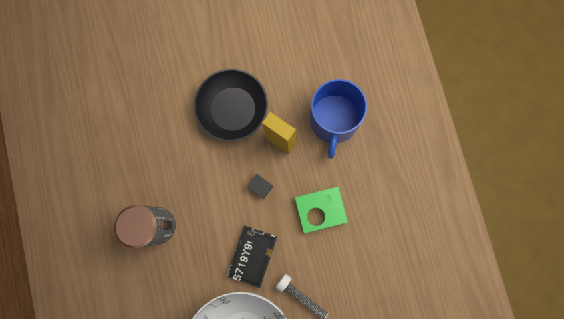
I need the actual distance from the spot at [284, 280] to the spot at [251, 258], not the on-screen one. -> Around 0.073 m
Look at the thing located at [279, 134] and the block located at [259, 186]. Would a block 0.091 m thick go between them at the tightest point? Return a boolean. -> False
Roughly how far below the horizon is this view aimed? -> Around 82°
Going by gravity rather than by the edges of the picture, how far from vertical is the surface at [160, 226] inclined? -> Around 0°
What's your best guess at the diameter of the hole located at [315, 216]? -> Around 0.032 m
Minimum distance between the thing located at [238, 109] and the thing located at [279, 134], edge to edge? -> Around 0.018 m
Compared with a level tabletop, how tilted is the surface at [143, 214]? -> Around 0°
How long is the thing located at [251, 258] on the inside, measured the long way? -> Around 0.085 m
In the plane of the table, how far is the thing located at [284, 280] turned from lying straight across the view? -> Around 38°
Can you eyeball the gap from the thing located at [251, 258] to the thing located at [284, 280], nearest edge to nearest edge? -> Around 0.024 m
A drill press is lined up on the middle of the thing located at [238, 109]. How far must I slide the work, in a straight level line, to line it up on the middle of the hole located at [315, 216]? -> Around 0.249 m
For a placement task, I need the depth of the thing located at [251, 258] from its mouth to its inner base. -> Around 0.010 m
